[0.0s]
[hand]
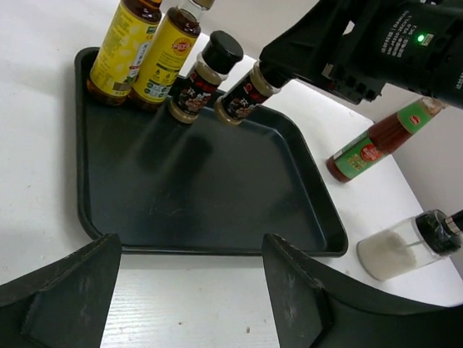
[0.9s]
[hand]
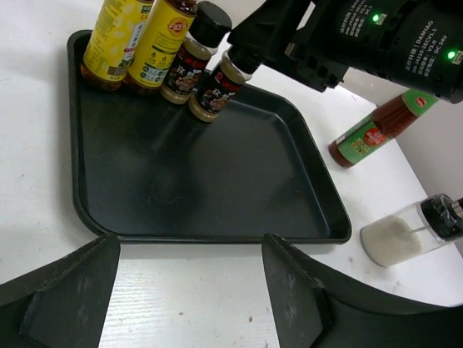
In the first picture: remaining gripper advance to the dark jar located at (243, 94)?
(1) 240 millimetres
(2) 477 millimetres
1
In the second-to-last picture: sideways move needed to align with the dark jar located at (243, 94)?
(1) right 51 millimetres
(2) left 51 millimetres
1
